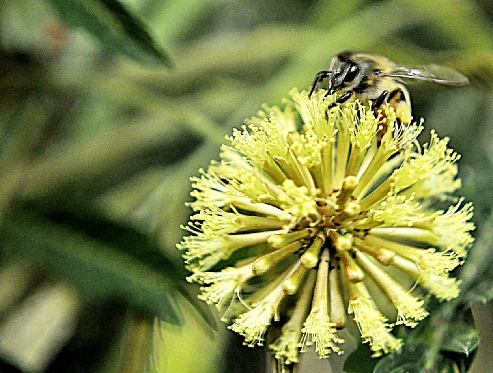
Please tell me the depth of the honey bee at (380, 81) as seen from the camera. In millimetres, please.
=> The depth is 79mm.
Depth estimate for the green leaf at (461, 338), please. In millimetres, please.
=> Roughly 79mm from the viewpoint.
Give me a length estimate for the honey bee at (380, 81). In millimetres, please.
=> I'd guess 15mm.
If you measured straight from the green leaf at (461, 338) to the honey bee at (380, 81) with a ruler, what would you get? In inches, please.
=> Around 1.1in, point to point.
